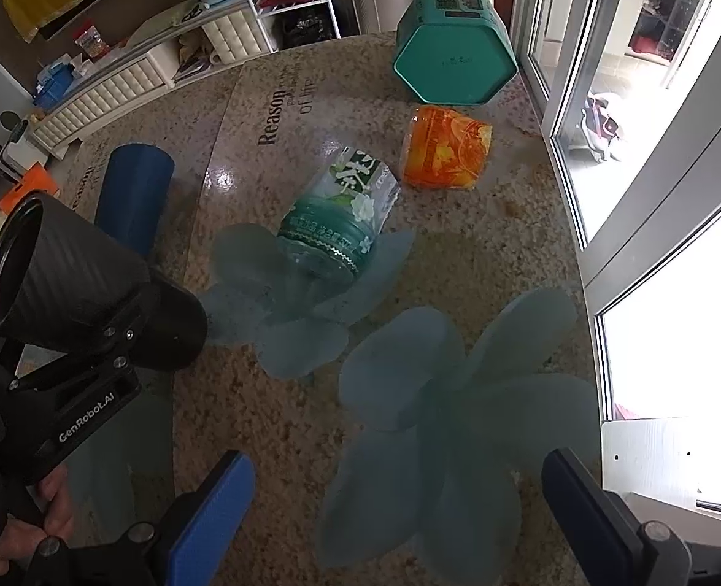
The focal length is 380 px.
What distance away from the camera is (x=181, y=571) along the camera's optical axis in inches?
2.34

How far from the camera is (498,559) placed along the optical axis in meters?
0.187

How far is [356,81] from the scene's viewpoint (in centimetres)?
34.7

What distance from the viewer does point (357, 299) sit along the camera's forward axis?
0.867 ft

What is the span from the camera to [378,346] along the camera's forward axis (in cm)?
25.1

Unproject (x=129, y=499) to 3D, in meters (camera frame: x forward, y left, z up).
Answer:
(0.257, 0.216, -0.174)

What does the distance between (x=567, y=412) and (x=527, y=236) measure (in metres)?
0.129

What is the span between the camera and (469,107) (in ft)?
1.017

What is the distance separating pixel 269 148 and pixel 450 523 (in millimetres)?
344

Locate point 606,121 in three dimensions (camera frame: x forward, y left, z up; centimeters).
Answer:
(89.5, -72.3, 56.2)

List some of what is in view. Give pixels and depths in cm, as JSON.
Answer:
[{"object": "glossy table", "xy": [459, 312], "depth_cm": 24.8}]

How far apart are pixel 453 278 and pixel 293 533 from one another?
0.210m

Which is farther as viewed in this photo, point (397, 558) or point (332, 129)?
point (332, 129)

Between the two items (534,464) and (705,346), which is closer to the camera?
(534,464)

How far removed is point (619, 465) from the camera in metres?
0.369

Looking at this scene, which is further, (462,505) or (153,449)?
(153,449)

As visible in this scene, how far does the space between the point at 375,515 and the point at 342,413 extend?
2.81 inches

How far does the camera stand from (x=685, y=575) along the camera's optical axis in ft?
0.123
